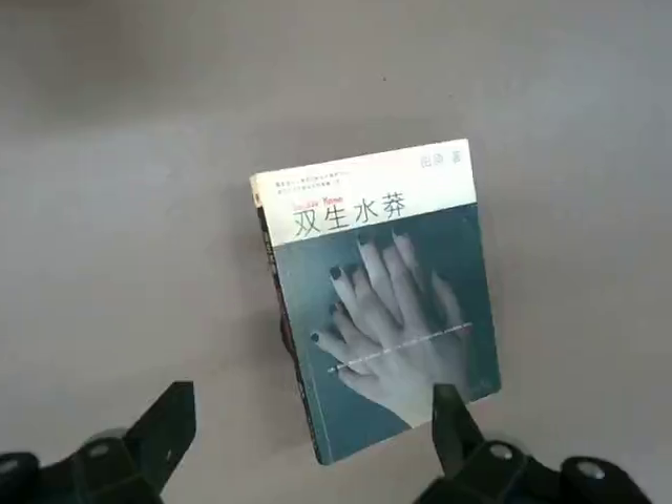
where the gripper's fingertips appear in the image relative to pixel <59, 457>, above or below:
Above.
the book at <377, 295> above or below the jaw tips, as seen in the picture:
Above.
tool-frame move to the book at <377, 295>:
1 in right, 0 in up, 6 in forward.
